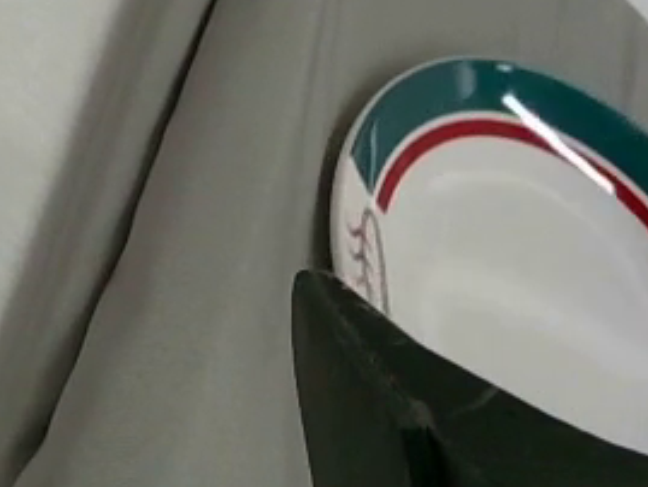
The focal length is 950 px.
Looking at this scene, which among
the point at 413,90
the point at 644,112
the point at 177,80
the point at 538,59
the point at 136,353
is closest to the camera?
the point at 136,353

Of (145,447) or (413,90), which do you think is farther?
(413,90)

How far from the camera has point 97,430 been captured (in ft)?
0.680

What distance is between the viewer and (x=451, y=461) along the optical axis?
0.078 meters

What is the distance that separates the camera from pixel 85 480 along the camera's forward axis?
0.203 metres

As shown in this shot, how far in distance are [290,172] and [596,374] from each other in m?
0.161

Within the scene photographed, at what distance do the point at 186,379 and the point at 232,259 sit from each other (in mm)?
35

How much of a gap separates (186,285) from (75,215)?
0.111 feet

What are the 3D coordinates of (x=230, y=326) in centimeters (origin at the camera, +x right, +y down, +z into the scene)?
(-2.5, 2.2, 25.1)

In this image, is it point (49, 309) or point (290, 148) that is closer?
point (49, 309)

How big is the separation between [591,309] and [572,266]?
1.8 cm

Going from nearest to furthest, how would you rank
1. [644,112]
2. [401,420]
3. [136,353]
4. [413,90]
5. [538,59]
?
1. [401,420]
2. [136,353]
3. [413,90]
4. [538,59]
5. [644,112]

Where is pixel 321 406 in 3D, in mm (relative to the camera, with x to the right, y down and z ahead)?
(-1, 21, 128)

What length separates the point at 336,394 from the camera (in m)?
0.118

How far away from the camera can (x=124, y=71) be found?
0.854ft

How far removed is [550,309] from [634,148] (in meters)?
0.081

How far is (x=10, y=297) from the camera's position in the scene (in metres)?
0.222

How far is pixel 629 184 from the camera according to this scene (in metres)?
0.397

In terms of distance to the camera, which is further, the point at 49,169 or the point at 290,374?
the point at 290,374

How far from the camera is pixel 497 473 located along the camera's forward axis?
2.90 inches

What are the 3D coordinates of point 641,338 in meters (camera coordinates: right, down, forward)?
(0.124, 0.037, 0.399)

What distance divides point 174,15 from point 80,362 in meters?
0.107

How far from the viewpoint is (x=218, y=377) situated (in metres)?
0.248
